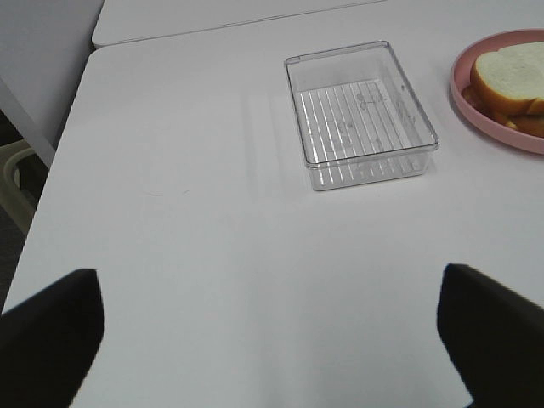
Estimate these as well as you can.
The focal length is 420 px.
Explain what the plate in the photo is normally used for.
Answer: A plate is normally used for holding and serving food.
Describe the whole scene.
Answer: A white tabletop fills most of the view, with a clear, slatted container sitting near the top. At the right edge is a pink plate with bread and some brownish food on it. Two dark gripper fingers reach in from the lower left and lower right.
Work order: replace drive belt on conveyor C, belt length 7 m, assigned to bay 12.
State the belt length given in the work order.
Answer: The belt length given is 7 m.
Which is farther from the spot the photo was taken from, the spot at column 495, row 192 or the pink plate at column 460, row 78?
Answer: The pink plate at column 460, row 78 lies farther out.
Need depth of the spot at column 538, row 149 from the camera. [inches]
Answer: It's 17.0 inches away.
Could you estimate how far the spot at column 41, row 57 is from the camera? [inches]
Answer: That's 22.9 inches.
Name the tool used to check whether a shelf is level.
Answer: A spirit level is used to check whether a shelf is level.
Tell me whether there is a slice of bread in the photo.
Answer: Yes, there is a slice of bread at the right edge of the photo.
